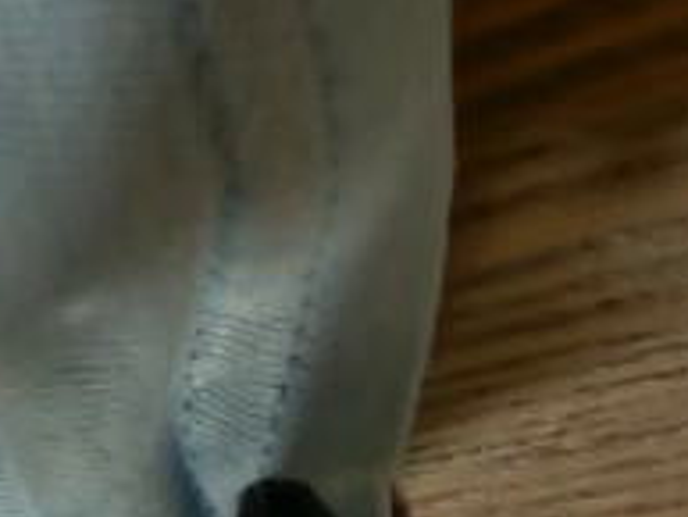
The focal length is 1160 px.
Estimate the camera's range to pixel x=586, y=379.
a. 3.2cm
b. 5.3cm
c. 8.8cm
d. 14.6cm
c. 8.8cm
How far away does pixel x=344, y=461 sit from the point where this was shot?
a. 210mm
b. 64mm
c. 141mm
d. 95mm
d. 95mm
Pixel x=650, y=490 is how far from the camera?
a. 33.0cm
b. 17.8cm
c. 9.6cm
c. 9.6cm
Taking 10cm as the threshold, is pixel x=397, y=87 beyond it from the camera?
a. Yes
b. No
b. No
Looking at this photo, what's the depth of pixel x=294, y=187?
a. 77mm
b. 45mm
a. 77mm
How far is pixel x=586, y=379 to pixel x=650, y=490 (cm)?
1.3cm
